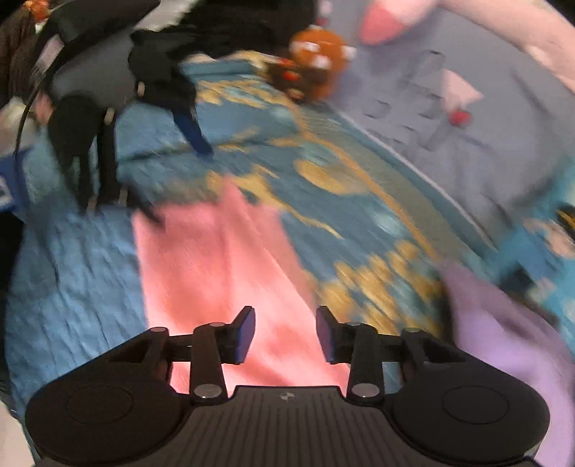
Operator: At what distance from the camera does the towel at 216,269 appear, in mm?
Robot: around 241 mm
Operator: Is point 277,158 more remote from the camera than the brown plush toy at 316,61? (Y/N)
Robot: N
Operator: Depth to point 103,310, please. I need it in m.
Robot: around 0.195 m
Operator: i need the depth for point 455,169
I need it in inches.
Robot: around 18.4 in
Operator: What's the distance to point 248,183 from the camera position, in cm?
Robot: around 35.4 cm
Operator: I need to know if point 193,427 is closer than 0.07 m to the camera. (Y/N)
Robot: Y
